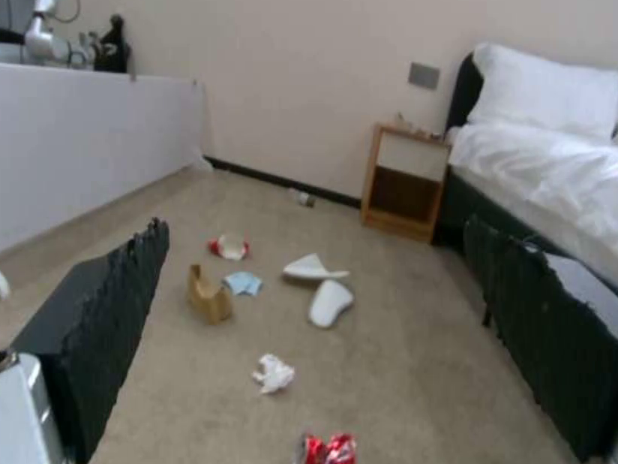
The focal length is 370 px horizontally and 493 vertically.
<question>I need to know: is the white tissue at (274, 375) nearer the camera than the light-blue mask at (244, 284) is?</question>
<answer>Yes.</answer>
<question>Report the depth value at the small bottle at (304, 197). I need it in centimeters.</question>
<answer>Approx. 221.4 centimeters.</answer>
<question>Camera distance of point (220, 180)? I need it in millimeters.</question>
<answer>Approx. 2254 millimeters.</answer>
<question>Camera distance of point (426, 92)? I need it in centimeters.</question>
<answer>Approx. 226.8 centimeters.</answer>
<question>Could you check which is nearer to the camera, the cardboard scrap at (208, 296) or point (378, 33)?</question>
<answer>The cardboard scrap at (208, 296).</answer>
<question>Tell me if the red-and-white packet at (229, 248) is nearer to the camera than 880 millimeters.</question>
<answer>No.</answer>
